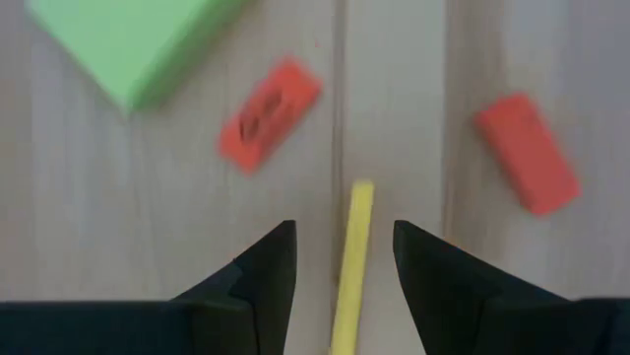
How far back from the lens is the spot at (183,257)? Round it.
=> About 14 cm from the camera.
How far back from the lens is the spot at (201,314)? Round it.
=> The depth is 4 cm.
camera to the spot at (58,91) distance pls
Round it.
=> It's about 14 cm away.
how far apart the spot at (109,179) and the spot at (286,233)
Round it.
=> Around 10 cm.
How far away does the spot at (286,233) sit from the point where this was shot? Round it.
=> Looks like 10 cm.
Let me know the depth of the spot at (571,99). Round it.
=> Somewhere near 13 cm.
